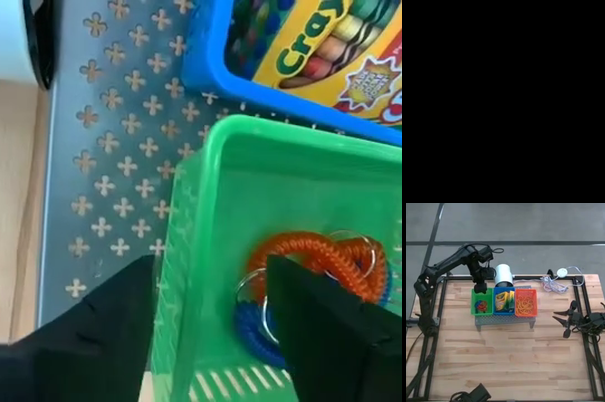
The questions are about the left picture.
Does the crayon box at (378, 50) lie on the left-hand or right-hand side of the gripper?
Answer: The answer is right.
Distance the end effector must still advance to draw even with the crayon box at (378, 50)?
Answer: 1.5 inches or so.
